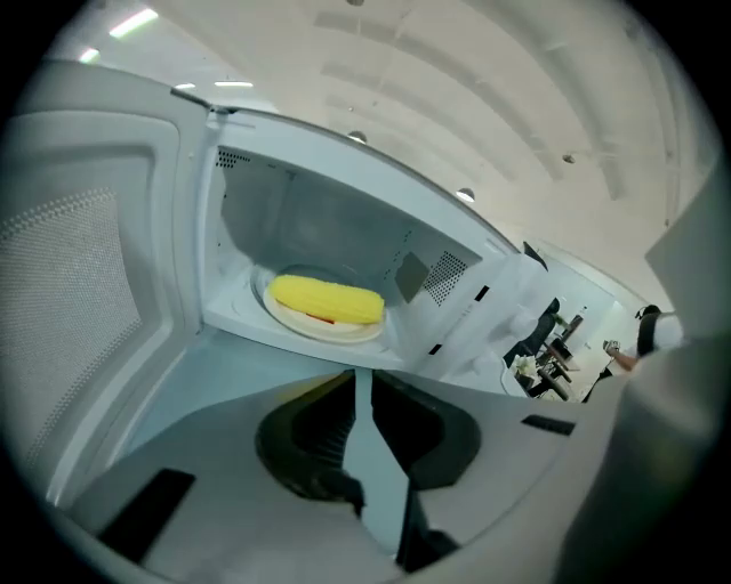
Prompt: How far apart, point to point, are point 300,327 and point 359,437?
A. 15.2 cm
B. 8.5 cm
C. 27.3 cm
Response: A. 15.2 cm

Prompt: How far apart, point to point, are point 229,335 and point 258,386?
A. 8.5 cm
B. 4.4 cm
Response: A. 8.5 cm

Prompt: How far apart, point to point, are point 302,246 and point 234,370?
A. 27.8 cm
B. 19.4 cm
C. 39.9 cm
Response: A. 27.8 cm

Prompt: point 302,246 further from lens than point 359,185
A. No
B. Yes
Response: B. Yes

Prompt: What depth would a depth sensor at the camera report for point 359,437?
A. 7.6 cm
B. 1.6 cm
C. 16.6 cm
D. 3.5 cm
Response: C. 16.6 cm

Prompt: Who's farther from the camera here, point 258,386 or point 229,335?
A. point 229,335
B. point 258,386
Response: A. point 229,335

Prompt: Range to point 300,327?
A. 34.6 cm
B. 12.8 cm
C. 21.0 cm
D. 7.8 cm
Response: C. 21.0 cm

